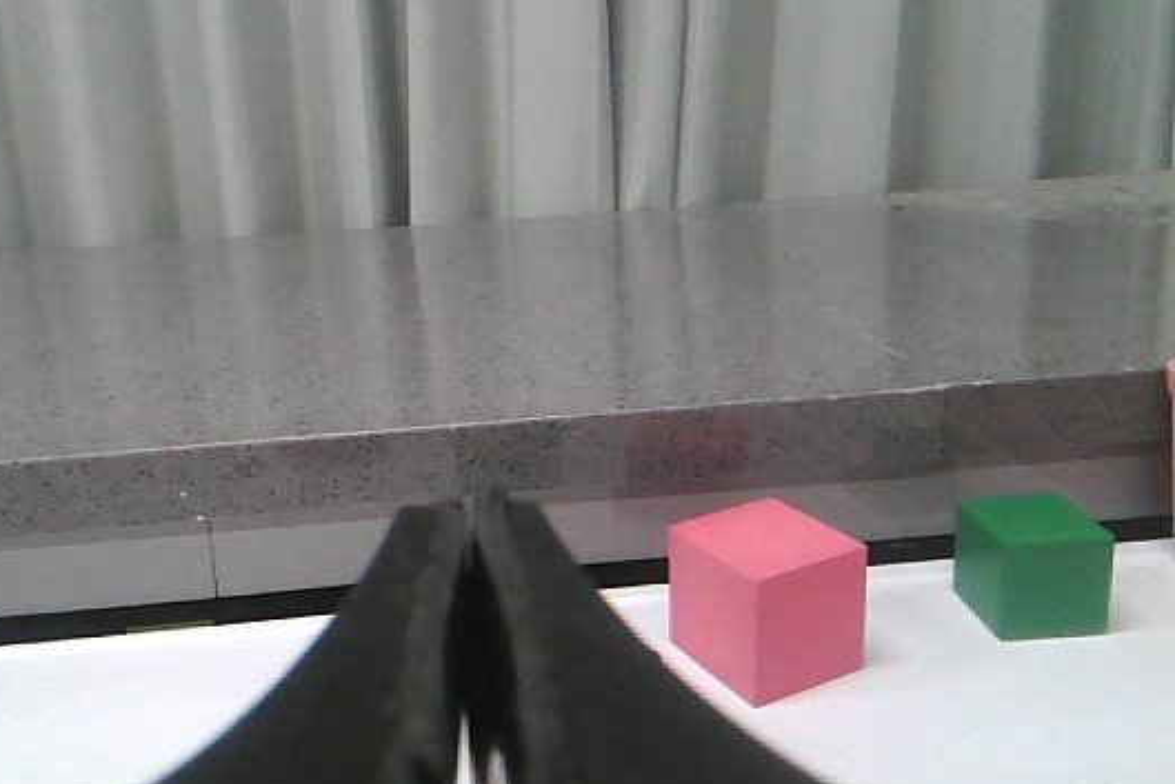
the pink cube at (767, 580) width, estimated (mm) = 82
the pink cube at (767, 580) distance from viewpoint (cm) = 45
